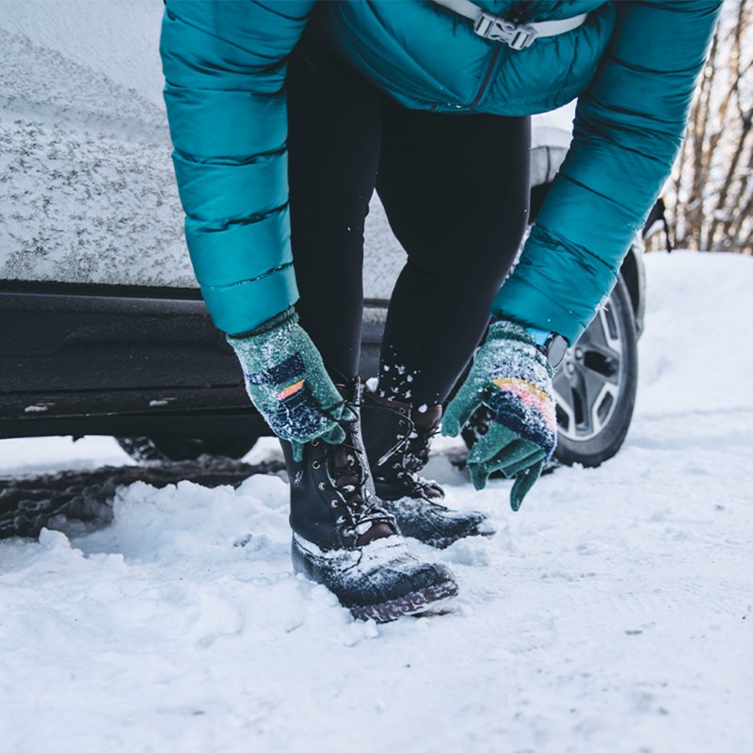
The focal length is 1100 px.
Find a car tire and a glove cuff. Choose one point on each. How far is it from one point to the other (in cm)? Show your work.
Car tire: pixel (590, 388), depth ~ 241.3 cm
Glove cuff: pixel (268, 325), depth ~ 127.8 cm
Difference across the image ~ 60.2 cm
Depth difference = 241.3 - 127.8 = 113.5 cm
Distance = sqrt(difference across the image**2 + depth difference**2) = sqrt(60.2**2 + 113.5**2) = 128.5 cm
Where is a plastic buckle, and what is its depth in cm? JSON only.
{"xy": [504, 31], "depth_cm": 124.0}
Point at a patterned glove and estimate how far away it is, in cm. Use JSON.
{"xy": [512, 408], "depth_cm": 130.8}
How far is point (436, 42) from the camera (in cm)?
124.5
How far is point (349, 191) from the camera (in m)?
1.410
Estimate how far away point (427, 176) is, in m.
1.533
